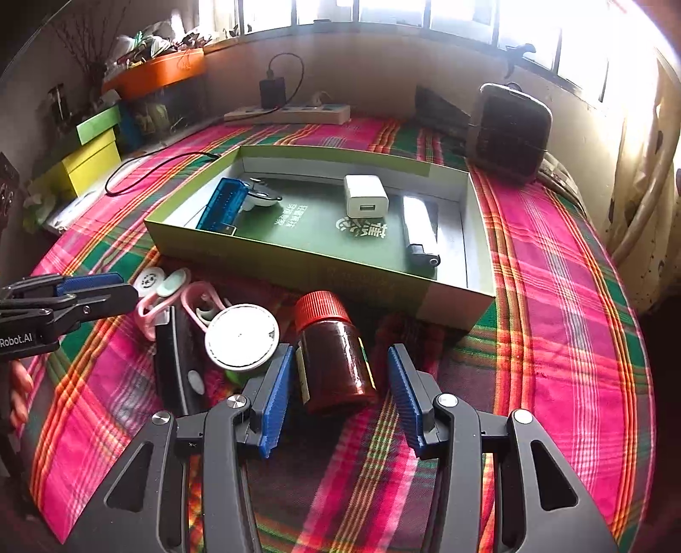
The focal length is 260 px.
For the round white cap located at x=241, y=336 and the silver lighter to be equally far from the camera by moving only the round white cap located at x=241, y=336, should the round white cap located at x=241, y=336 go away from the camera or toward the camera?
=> Away from the camera.
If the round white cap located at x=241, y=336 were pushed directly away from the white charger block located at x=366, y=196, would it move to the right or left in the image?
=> Left.
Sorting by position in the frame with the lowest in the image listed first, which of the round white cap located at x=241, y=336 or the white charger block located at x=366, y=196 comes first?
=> The round white cap.
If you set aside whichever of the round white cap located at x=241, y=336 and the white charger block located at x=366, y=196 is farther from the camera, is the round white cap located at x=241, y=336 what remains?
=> Yes.
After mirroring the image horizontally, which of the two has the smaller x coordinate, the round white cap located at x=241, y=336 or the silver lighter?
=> The silver lighter.
